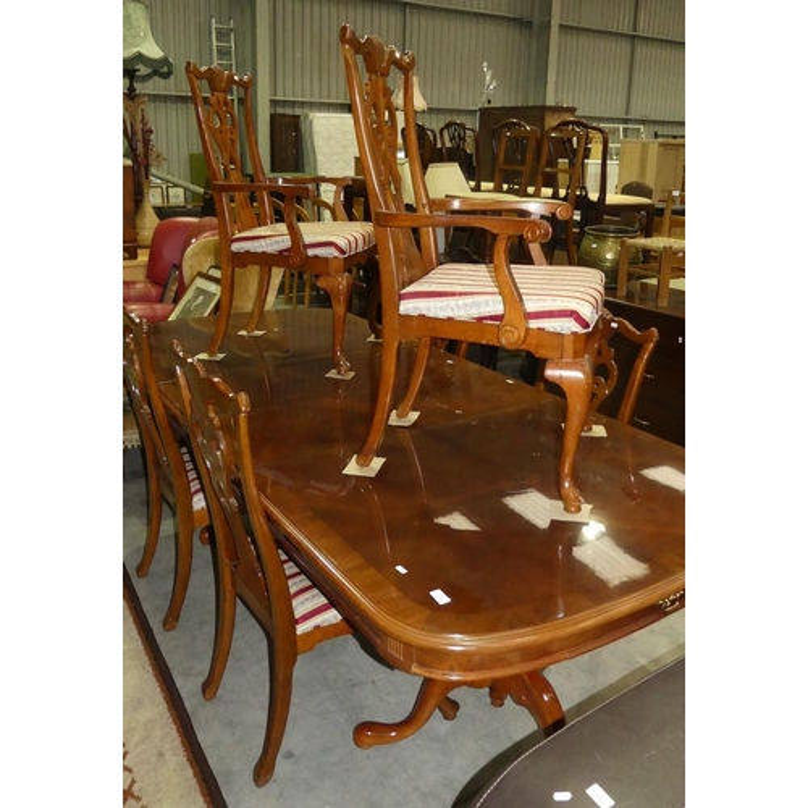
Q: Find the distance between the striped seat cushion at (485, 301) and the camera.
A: About 104 in.
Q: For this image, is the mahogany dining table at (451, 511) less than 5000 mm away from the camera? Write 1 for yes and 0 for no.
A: 1
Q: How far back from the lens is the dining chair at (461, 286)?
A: 106 in from the camera.
